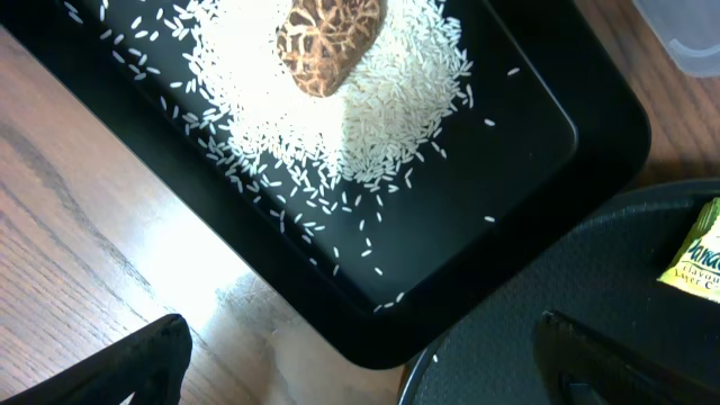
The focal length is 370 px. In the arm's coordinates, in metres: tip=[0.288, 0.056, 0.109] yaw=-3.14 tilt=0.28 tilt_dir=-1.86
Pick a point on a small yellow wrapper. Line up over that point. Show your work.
Small yellow wrapper: at (691, 275)
Spot straight below the gripper: (343, 222)
Gap right in the picture ≈ 0.209 m
Gap up in the picture ≈ -0.029 m
Picture right, in the arm's axes = (cos(yaw), sin(yaw)) = (cos(-3.14), sin(-3.14)) = (-1.000, -0.002)
Picture up, in the arm's axes = (-sin(yaw), cos(yaw)) = (0.002, -1.000)
Move = gap right · picture right + gap up · picture up = 0.209 · (-1.000, -0.002) + (-0.029) · (0.002, -1.000) = (-0.209, 0.029) m
Target = tip + move = (0.288, 0.056) + (-0.209, 0.029) = (0.079, 0.085) m
Length of the move = √((-0.209)² + 0.029²) = 0.211 m
Lined up already (within 0.02 m)? 0.211 ≥ 0.02, so no
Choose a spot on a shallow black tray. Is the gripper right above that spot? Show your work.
Shallow black tray: at (531, 170)
Spot straight below the gripper: (343, 222)
Gap right in the picture ≈ 0.108 m
Gap up in the picture ≈ 0.032 m
Picture right, in the arm's axes = (cos(yaw), sin(yaw)) = (cos(-3.14), sin(-3.14)) = (-1.000, -0.002)
Picture up, in the arm's axes = (-sin(yaw), cos(yaw)) = (0.002, -1.000)
Move = gap right · picture right + gap up · picture up = 0.108 · (-1.000, -0.002) + 0.032 · (0.002, -1.000) = (-0.108, -0.032) m
Target = tip + move = (0.288, 0.056) + (-0.108, -0.032) = (0.180, 0.024) m
Length of the move = √((-0.108)² + (-0.032)²) = 0.113 m
Lined up (within 0.02 m)? 0.113 ≥ 0.02, so no
